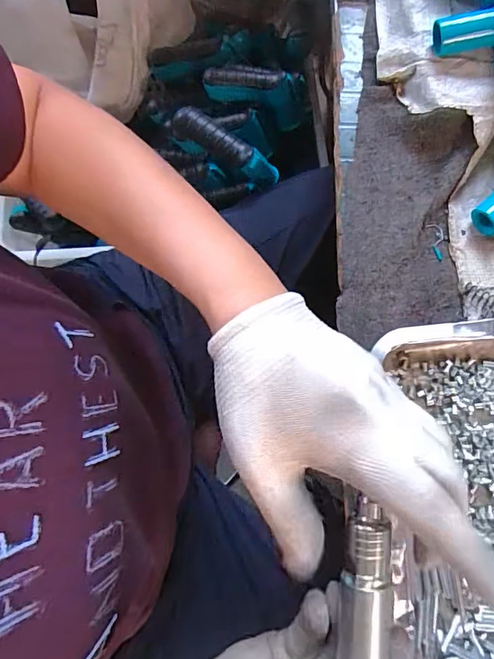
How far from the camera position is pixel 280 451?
0.213 m

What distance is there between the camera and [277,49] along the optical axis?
0.620m

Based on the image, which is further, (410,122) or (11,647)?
(410,122)

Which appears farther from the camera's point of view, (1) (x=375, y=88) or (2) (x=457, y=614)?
(1) (x=375, y=88)

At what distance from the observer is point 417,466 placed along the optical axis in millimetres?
196

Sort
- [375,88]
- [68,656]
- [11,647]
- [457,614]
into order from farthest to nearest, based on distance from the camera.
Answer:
[375,88] > [457,614] > [68,656] > [11,647]

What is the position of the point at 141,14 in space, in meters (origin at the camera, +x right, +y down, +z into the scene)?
(-0.142, -0.458, 0.588)

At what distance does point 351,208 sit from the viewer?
368 millimetres

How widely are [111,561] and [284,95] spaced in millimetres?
525

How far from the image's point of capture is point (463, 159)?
0.343m

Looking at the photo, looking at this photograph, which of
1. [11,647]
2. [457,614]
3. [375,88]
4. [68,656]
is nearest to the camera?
[11,647]

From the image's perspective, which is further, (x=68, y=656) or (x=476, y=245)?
(x=476, y=245)

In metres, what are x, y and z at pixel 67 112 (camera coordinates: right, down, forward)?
(-0.109, -0.145, 0.285)

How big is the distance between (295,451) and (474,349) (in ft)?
0.674

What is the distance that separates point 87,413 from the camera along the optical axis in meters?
0.287

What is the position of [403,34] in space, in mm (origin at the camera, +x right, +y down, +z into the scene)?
(151, -282, 350)

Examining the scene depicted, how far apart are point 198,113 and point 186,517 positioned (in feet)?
1.440

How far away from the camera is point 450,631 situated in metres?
0.328

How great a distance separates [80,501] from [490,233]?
1.153 feet

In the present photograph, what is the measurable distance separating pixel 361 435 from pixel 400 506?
0.032m

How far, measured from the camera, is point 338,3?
0.394m

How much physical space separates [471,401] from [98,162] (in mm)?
318

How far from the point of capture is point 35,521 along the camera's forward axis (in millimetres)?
264
